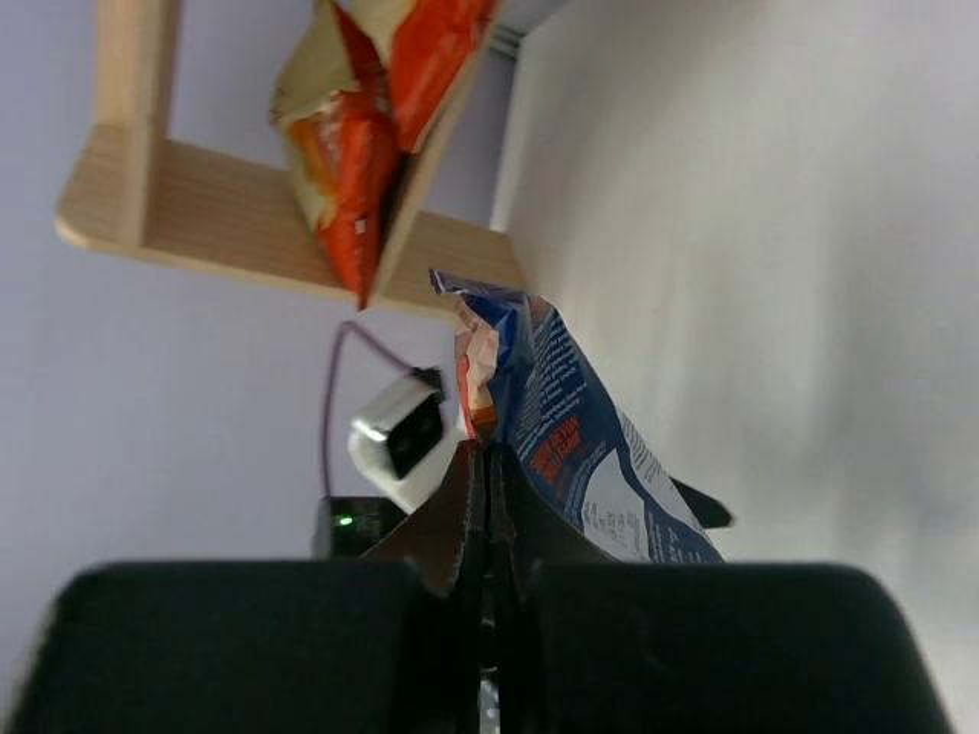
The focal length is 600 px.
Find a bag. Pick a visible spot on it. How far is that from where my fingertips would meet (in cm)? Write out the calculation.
Where the fingertips would meet: pixel (488, 451), depth ≈ 14.9 cm
Bag: pixel (331, 103), depth ≈ 50.9 cm
Forward = object depth - fingertip depth = 50.9 - 14.9 = 36.0 cm
Right of the fingertips ≈ -13.9 cm
Down from the fingertips ≈ -25.1 cm
Distance = sqrt(forward^2 + right^2 + down^2) = sqrt(36.0^2 + (-13.9)^2 + (-25.1)^2) = 46.0 cm
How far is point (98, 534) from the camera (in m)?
0.717
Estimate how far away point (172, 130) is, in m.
0.722
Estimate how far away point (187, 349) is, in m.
0.738
